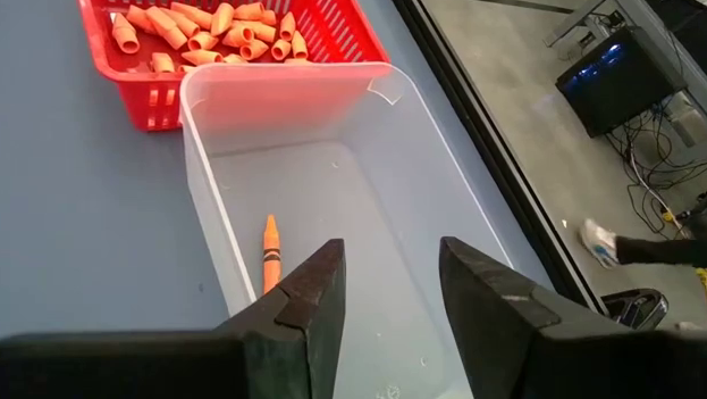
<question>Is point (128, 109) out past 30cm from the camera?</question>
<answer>nope</answer>
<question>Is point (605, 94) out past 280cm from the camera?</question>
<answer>nope</answer>
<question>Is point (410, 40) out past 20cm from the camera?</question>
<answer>yep</answer>
